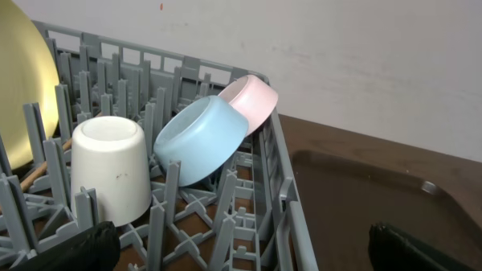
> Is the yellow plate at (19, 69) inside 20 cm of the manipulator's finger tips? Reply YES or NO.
NO
